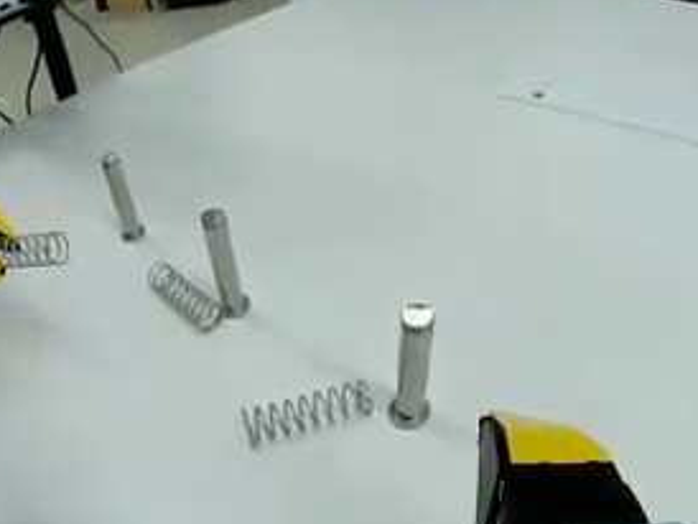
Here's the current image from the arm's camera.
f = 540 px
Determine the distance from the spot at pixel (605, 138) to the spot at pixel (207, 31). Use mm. around 3854 mm
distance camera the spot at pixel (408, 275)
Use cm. around 28.8 cm
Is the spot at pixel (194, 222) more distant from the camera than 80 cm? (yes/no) no
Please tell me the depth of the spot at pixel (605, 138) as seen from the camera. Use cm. around 39.0 cm
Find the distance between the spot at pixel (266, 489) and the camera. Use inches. around 7.7 in
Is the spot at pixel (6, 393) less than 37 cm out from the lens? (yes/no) yes
